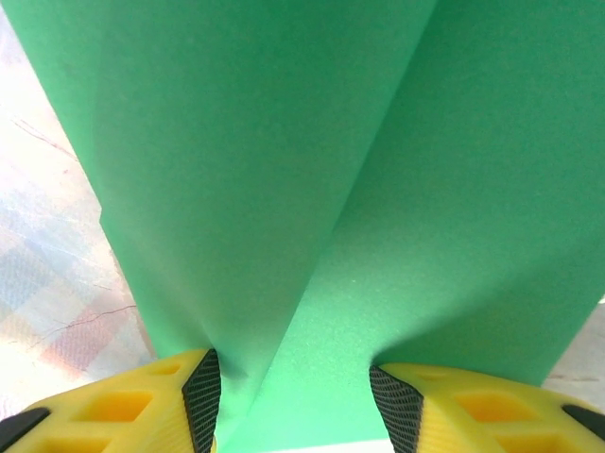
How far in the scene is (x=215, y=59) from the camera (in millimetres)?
52

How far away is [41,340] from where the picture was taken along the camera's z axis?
13.5 cm

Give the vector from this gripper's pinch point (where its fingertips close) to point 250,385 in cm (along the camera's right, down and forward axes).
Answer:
(-1.4, 0.7, 0.7)

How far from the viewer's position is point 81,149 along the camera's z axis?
0.067 m

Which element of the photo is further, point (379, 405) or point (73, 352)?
point (73, 352)

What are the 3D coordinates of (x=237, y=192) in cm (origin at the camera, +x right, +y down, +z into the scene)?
(-1.0, -0.6, 6.5)

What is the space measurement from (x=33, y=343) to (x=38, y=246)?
0.074 metres

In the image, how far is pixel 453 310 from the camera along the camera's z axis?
69 millimetres

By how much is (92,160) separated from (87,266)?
0.110 feet

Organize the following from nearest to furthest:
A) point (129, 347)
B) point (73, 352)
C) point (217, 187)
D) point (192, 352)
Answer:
point (217, 187) < point (192, 352) < point (129, 347) < point (73, 352)

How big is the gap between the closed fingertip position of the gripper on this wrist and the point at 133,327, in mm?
49

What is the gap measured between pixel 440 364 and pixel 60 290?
101mm

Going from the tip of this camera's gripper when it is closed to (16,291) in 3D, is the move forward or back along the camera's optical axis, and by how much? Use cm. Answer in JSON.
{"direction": "forward", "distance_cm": 2.1}

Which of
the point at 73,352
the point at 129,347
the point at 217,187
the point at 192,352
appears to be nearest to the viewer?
the point at 217,187

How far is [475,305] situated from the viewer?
67 millimetres

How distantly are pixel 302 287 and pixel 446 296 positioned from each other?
0.089 ft

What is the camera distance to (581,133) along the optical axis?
0.160ft

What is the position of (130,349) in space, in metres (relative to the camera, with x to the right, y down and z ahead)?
(-0.051, 0.038, 0.113)

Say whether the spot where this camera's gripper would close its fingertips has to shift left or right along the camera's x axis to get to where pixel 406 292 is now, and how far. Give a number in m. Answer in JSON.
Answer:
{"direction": "right", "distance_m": 0.019}

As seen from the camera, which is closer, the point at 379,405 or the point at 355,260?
the point at 355,260

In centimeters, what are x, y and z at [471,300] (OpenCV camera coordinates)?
(3.1, 1.3, 6.7)

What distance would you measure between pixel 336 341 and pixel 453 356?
2.4 centimetres

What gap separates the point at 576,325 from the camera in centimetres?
6.6

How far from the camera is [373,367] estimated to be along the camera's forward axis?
8.2cm

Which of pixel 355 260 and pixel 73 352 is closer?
pixel 355 260

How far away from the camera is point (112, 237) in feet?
0.257

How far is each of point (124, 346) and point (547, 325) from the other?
11.1 cm
